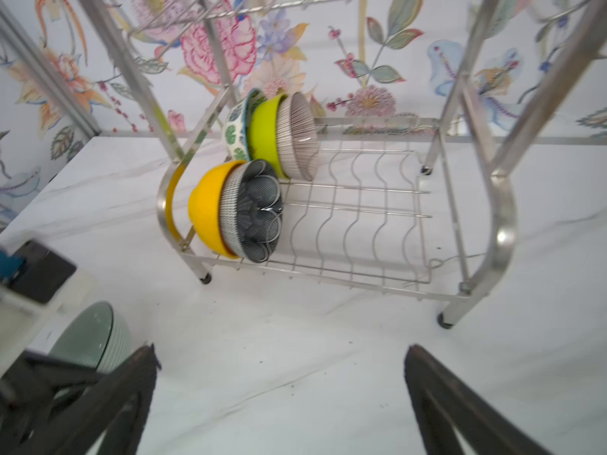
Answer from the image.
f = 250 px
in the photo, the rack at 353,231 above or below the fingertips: above
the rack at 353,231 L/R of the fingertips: right
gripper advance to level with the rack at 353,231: 26.5 cm
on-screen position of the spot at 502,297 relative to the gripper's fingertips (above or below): above
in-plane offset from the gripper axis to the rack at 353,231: right by 11.7 cm and down by 10.2 cm
